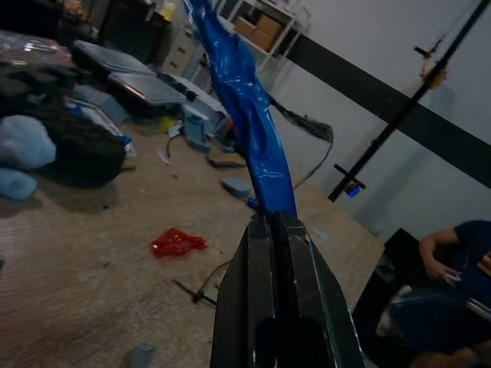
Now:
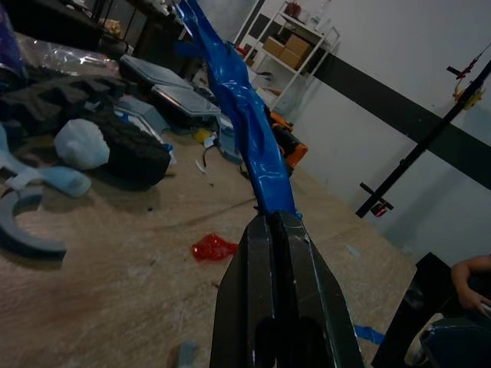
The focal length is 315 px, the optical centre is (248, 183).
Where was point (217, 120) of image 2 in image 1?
[182, 108]
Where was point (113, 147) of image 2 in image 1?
[60, 144]
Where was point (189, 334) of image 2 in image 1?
[144, 336]
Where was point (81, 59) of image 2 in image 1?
[26, 46]
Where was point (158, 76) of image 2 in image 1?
[116, 62]
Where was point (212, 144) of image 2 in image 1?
[178, 133]
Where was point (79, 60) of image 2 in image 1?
[24, 47]
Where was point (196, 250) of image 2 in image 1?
[155, 247]
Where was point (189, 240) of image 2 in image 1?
[149, 237]
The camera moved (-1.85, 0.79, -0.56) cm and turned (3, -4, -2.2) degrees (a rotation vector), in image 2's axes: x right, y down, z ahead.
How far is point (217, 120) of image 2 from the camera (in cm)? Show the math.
Match in image 1: (182, 108)
Lens distortion: small
With the camera's turn undone = (182, 108) rotated by (-3, 4, 2.2) degrees = (208, 124)
Shift in x = 208 − 217 = -9 px, too small to triangulate
Depth ≈ 59.6 cm
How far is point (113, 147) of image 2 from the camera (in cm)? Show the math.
Match in image 1: (60, 144)
Lens distortion: small
With the camera's turn undone = (60, 144) rotated by (-3, 4, 2.2) degrees = (91, 155)
Shift in x = 91 − 113 = -22 px
Pixels from centre = 91 − 248 = -157 px
Depth = (focal length × move right − pixels from centre × move ahead) / shift = (315 × (-1.85) − (-157) × (-0.56)) / (-22) = (-582.75 − 87.92) / (-22) = -670.67 / (-22) = 30.5 cm
